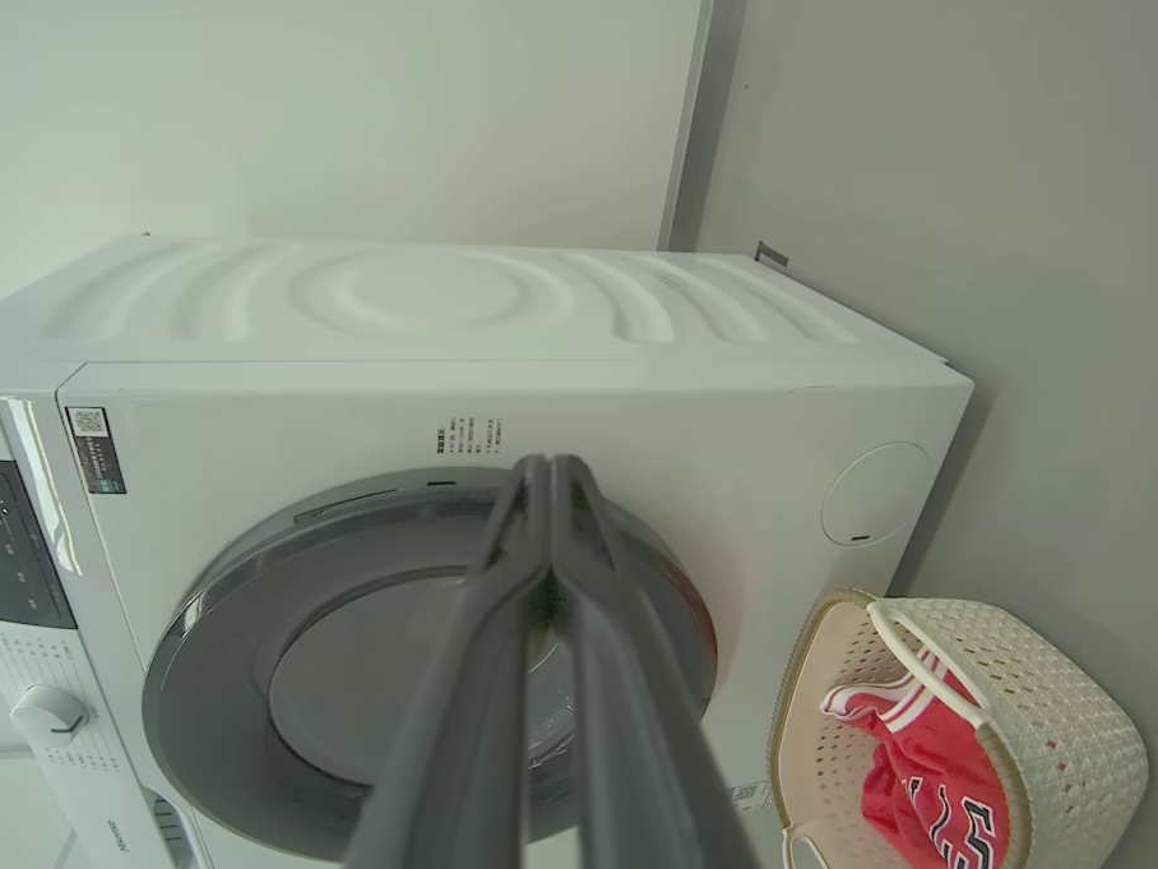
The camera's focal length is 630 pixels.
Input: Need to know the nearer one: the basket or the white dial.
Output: The basket.
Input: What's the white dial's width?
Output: 5.2 cm.
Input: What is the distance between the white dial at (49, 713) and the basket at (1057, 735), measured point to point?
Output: 71.6 cm.
